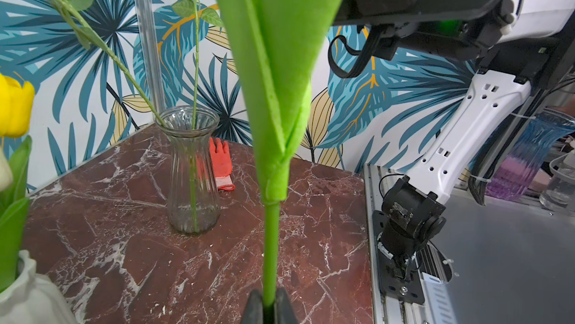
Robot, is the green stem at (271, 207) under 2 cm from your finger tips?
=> No
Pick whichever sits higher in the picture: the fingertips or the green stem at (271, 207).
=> The green stem at (271, 207)
